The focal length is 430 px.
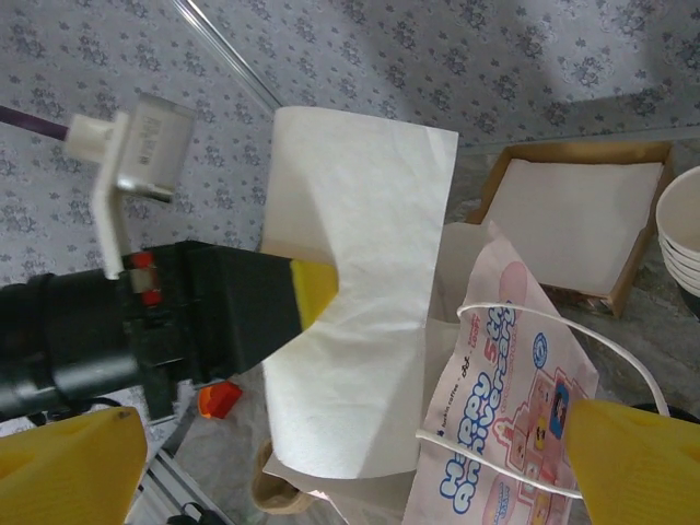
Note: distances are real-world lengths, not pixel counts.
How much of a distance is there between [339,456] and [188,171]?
727mm

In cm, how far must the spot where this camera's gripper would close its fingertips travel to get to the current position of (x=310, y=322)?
11.8

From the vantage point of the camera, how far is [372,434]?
9.26 inches

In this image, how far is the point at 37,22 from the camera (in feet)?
2.091

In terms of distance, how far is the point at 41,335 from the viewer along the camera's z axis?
16.3 centimetres

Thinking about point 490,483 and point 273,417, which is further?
point 490,483

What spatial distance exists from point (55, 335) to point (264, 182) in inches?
32.34

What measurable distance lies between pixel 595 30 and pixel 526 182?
0.665ft

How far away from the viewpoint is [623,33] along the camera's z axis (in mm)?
508

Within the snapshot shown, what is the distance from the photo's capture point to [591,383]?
44.4 cm

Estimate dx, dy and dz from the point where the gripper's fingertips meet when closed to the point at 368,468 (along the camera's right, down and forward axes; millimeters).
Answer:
(8, 79, 142)

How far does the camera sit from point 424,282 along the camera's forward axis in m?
0.238

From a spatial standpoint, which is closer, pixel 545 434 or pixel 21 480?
pixel 21 480

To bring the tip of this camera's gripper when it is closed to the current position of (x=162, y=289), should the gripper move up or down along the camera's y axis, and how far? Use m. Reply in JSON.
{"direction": "up", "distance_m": 0.025}

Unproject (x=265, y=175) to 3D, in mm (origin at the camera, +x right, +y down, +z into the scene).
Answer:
(-192, -195, 953)

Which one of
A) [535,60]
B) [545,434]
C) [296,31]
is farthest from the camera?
[296,31]

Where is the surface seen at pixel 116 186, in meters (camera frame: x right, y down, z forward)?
(-0.094, -0.030, 0.169)

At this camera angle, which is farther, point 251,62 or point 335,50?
point 251,62

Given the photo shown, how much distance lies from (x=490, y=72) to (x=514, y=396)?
518 millimetres

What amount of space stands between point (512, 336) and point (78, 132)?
0.285m

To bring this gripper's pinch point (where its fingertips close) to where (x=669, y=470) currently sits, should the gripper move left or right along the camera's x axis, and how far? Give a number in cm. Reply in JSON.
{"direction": "right", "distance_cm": 4.8}

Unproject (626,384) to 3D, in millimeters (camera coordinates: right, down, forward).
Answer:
(291, 129, 448)

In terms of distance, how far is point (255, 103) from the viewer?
2.998 feet

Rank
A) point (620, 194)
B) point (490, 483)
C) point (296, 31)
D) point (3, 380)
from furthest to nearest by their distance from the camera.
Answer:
1. point (296, 31)
2. point (620, 194)
3. point (490, 483)
4. point (3, 380)

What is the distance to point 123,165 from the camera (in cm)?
16.9

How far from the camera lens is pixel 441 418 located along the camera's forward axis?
0.246 m

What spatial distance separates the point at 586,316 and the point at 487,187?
0.763ft
